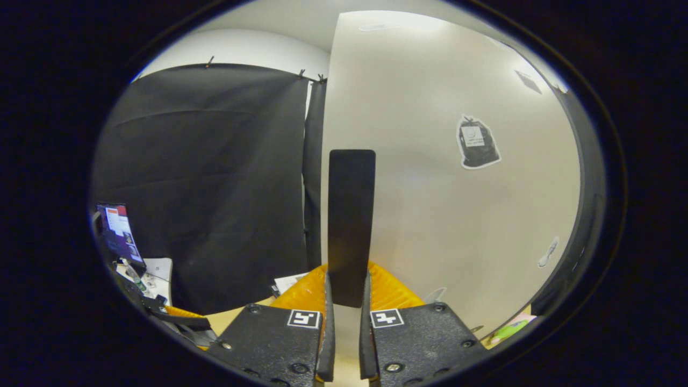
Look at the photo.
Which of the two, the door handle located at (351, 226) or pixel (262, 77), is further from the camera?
pixel (262, 77)

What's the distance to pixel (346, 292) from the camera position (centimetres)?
11

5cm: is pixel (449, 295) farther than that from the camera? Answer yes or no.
Yes

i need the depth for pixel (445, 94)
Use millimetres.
95

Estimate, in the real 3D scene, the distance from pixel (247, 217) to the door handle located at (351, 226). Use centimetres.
85

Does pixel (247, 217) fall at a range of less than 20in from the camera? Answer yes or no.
No

